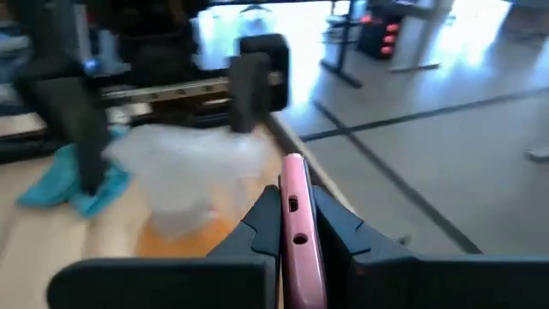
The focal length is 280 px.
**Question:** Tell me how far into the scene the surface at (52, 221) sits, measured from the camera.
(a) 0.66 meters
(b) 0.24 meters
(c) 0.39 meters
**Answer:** c

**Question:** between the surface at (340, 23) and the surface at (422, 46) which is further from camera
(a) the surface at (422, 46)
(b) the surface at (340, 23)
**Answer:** b

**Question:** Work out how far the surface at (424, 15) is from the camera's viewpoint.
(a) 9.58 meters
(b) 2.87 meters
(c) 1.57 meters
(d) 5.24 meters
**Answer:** b

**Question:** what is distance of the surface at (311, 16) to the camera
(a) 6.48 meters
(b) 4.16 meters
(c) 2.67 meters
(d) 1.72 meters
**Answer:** b

